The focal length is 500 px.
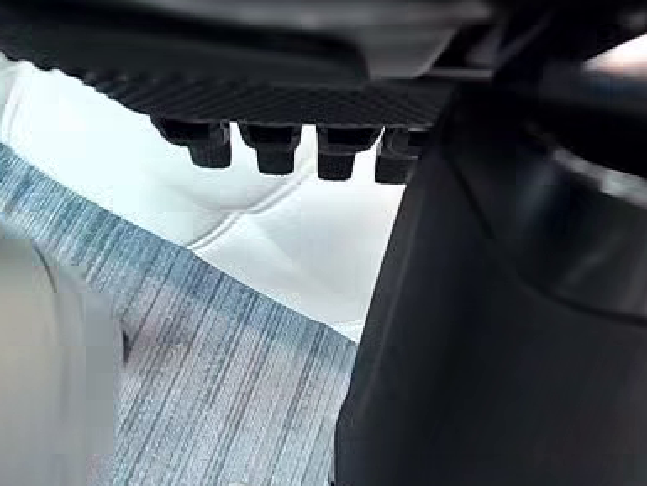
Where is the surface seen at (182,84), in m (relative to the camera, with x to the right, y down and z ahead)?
(-0.020, -0.022, 0.069)

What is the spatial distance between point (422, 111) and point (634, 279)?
0.04 m

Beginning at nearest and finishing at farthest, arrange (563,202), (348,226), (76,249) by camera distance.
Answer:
(563,202), (348,226), (76,249)

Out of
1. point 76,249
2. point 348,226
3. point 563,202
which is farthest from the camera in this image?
point 76,249

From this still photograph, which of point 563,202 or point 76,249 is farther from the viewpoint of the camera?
point 76,249

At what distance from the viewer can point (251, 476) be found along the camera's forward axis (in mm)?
679

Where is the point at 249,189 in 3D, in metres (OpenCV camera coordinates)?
(-0.061, -0.044, 0.409)

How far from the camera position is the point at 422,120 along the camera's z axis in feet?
0.24

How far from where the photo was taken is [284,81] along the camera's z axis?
2.36 inches

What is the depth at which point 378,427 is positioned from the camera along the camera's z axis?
6.3cm

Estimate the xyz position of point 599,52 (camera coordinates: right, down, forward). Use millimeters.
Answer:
(28, -19, 50)

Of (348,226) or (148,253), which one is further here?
(148,253)

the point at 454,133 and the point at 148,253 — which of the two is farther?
the point at 148,253

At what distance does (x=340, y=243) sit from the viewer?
1.451 feet

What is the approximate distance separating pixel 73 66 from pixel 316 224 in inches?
14.42

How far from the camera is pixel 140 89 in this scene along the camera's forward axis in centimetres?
7.0

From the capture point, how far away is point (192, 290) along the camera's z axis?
681mm

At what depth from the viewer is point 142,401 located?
62.7 cm

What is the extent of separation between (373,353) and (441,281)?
0.02 m

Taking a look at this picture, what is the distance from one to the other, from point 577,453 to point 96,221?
67.1 centimetres

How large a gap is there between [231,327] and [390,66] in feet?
2.20

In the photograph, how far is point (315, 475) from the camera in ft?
2.38

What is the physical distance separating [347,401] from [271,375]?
0.67 metres
